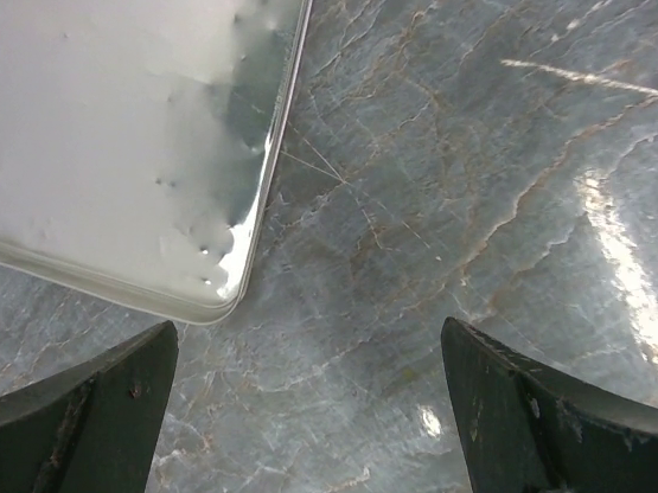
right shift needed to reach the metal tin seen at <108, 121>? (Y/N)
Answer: N
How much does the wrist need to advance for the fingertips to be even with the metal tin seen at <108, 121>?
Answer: Approx. 109 mm
